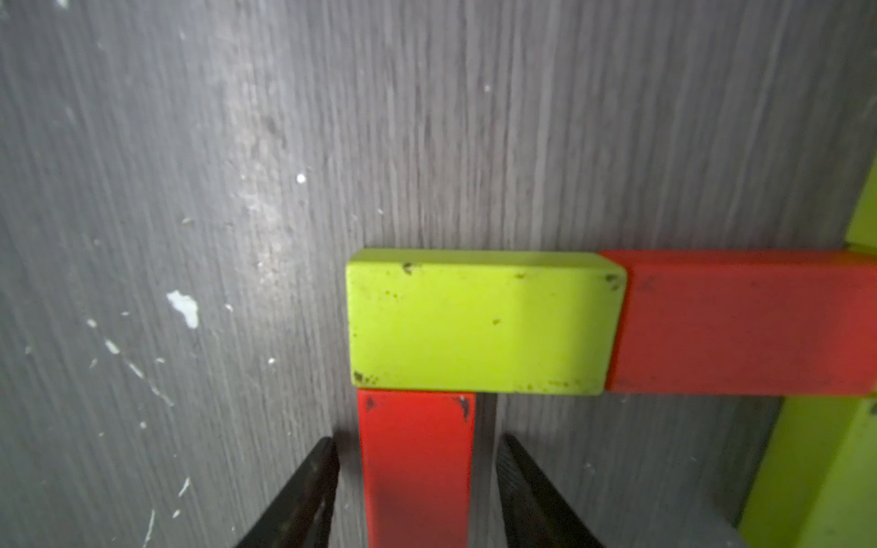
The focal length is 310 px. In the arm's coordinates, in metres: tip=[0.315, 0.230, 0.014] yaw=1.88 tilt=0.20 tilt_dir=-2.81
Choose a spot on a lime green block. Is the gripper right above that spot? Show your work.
Lime green block: pixel (464, 320)
Where the gripper would land: (424, 451)
Offset right in the image ≈ 0.008 m
Offset up in the image ≈ 0.049 m
Image right, in the arm's axes = (cos(yaw), sin(yaw)) = (cos(1.88), sin(1.88)) = (-0.304, 0.953)
Image up, in the arm's axes = (-sin(yaw), cos(yaw)) = (-0.953, -0.304)
Move = offset right * image right + offset up * image up = 0.008 * (-0.304, 0.953) + 0.049 * (-0.953, -0.304) = (-0.049, -0.007) m
Target = tip + move = (0.315, 0.230) + (-0.049, -0.007) = (0.266, 0.223) m
Distance to move = sqrt((-0.049)^2 + (-0.007)^2) = 0.049 m
Lined up (within 0.02 m)? 0.049 >= 0.02, so no
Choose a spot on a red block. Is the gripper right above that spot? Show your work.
Red block: pixel (415, 427)
Where the gripper would land: (424, 451)
Offset right in the image ≈ -0.002 m
Offset up in the image ≈ 0.022 m
Image right, in the arm's axes = (cos(yaw), sin(yaw)) = (cos(1.88), sin(1.88)) = (-0.304, 0.953)
Image up, in the arm's axes = (-sin(yaw), cos(yaw)) = (-0.953, -0.304)
Move = offset right * image right + offset up * image up = -0.002 * (-0.304, 0.953) + 0.022 * (-0.953, -0.304) = (-0.020, -0.009) m
Target = tip + move = (0.315, 0.230) + (-0.020, -0.009) = (0.295, 0.221) m
Distance to move = sqrt((-0.020)^2 + (-0.009)^2) = 0.022 m
Lined up (within 0.02 m)? 0.022 >= 0.02, so no
